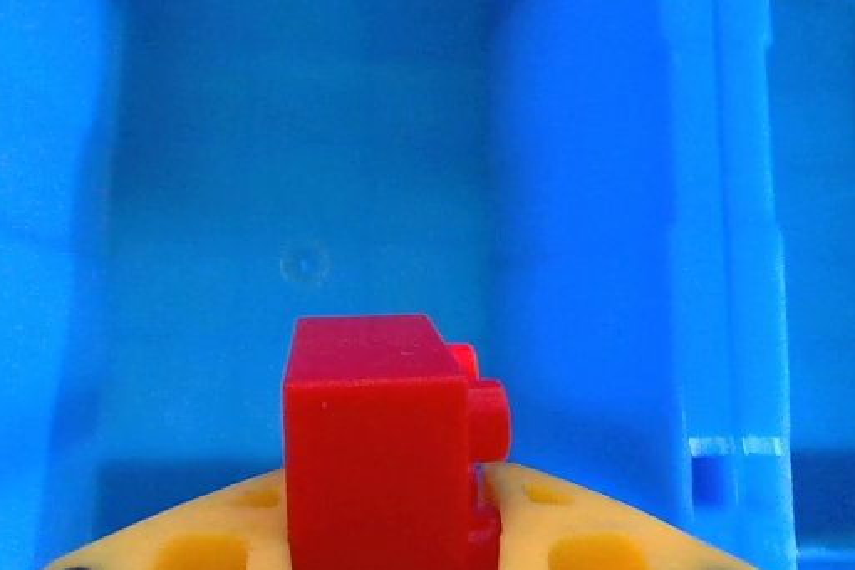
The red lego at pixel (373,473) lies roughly 2.9 cm from the fingertips.
